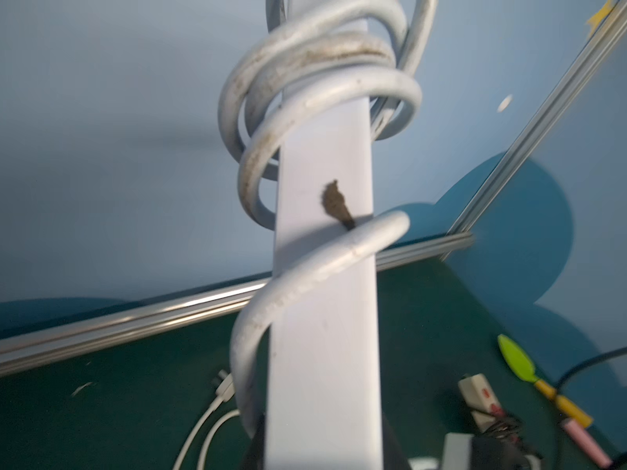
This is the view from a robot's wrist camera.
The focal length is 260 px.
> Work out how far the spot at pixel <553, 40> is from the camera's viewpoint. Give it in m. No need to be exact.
0.45
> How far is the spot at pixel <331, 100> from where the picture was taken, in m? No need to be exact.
0.07
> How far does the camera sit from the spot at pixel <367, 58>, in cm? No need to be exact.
7
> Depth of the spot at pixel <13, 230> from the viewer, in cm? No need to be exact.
27
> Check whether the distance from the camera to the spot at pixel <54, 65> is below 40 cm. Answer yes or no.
yes
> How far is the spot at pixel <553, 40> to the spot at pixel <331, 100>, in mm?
619
